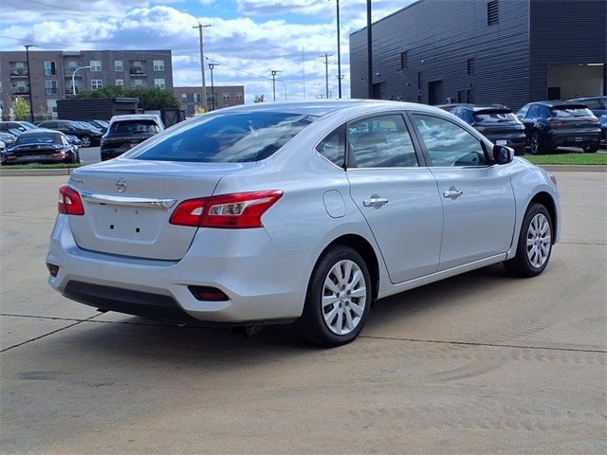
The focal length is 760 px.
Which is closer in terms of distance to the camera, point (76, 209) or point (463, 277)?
point (76, 209)

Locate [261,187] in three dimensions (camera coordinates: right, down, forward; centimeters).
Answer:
(-26, -25, 473)

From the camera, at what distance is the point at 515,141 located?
69.0 ft

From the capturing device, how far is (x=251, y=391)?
450 cm

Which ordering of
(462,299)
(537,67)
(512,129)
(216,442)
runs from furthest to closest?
(537,67), (512,129), (462,299), (216,442)

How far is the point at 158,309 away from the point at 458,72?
1996 inches

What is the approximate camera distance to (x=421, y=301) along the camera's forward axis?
6508 millimetres

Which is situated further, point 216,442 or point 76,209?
point 76,209

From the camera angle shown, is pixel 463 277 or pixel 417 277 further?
pixel 463 277

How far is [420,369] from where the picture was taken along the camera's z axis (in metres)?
4.79

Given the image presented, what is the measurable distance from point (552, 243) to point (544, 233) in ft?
0.87

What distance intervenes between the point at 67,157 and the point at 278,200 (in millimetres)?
19623

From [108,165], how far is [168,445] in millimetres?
2310

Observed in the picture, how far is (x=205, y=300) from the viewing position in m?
4.61

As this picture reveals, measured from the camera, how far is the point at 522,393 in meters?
4.36

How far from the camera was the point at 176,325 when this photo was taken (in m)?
5.91

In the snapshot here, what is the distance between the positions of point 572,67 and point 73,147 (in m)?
34.2

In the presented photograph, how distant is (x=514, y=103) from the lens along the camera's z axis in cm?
4462

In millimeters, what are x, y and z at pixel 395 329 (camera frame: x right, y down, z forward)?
(691, 770, 5715)

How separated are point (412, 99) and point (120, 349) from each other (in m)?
59.8

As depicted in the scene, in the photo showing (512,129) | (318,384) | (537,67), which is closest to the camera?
(318,384)

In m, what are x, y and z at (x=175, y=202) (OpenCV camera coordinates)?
(-0.79, -0.16, 4.69)

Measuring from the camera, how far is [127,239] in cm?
490
